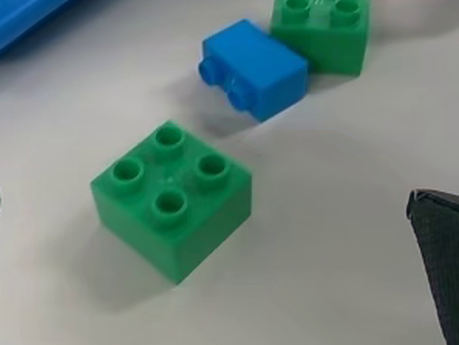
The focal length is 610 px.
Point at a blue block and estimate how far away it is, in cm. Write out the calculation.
Location: (263, 78)
Endpoints: (206, 41), (296, 101)
Size in the image = √((296 - 206)² + (101 - 41)²) = 108 px
Physical size ≈ 3.6 cm
Distance = focal length · physical size / size in the image = 610 · 3.6 / 108 = 20.3 cm
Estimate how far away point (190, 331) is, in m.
0.153
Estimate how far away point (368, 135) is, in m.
0.190
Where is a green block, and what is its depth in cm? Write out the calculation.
Location: (173, 197)
Endpoints: (127, 242), (218, 151)
Size in the image = √((218 - 127)² + (242 - 151)²) = 129 px
Physical size ≈ 3.5 cm
Distance = focal length · physical size / size in the image = 610 · 3.5 / 129 = 16.6 cm
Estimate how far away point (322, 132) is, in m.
0.194
